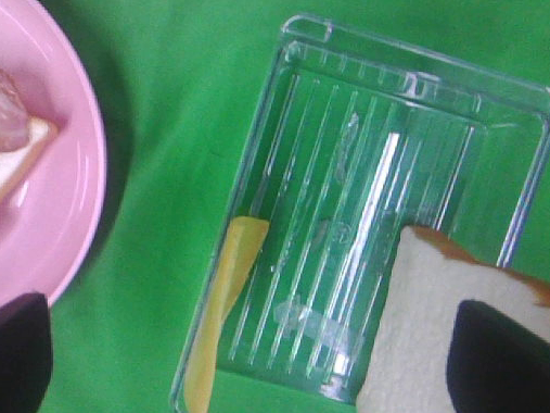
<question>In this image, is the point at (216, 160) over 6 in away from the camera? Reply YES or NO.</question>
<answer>YES.</answer>
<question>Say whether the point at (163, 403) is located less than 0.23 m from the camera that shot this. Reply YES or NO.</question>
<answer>NO.</answer>
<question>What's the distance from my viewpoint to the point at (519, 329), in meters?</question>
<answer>~0.11 m.</answer>
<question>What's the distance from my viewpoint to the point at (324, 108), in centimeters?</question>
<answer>~29 cm.</answer>
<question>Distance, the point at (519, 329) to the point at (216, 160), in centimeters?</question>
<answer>~20 cm.</answer>
